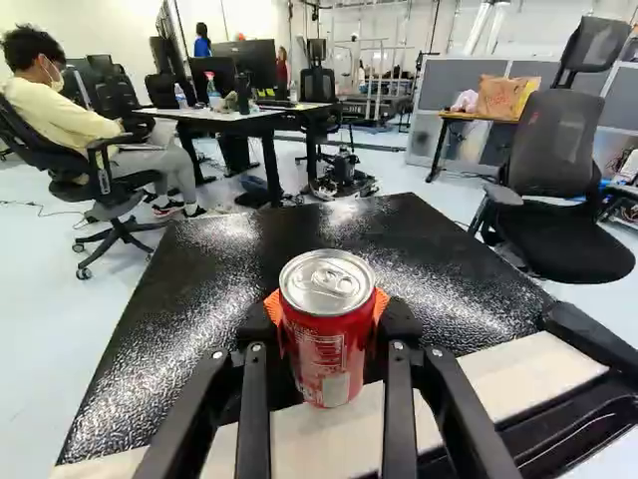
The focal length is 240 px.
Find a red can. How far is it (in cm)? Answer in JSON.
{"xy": [329, 344], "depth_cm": 12.6}
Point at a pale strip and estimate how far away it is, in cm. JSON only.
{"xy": [534, 375], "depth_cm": 19.5}
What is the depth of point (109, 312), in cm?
125.6
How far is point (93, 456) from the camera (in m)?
0.15
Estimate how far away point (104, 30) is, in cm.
429.2
